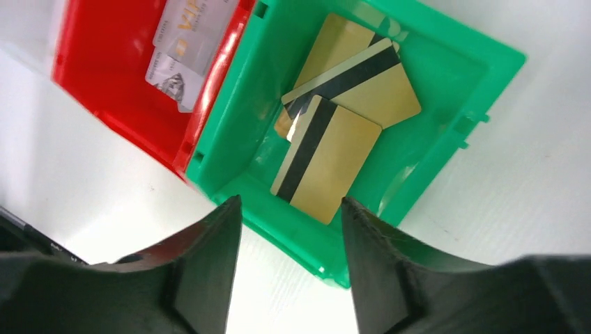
Prompt: do i go right to grab the gold credit card at (335, 135)?
Response: yep

Prompt: Quick one: is the red plastic bin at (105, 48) leftward of the tool tip?
Response: yep

Prompt: Approach-axis distance from fingertips to the gold credit card at (335, 135), please. Measure in mm. Reply in plain English.
Response: Roughly 76 millimetres ahead of the tips.

Prompt: Is the red plastic bin still farther away than 60 millimetres along the line the tool tip is pointing?
Response: yep

